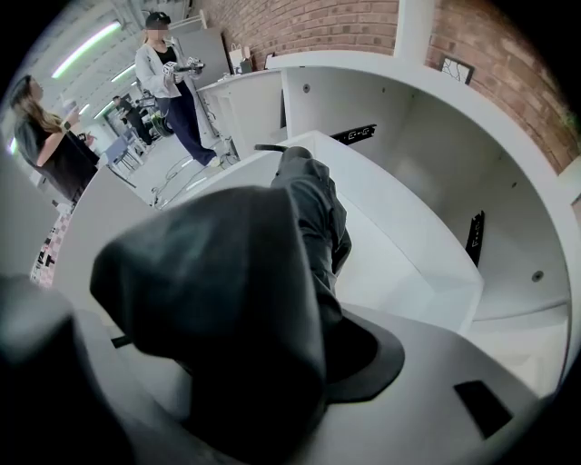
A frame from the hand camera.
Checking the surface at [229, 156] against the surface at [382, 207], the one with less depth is the surface at [382, 207].
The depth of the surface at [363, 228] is 7.7 in.
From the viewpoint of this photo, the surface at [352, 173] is 7.3 in away.
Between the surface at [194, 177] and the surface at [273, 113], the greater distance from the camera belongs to the surface at [194, 177].
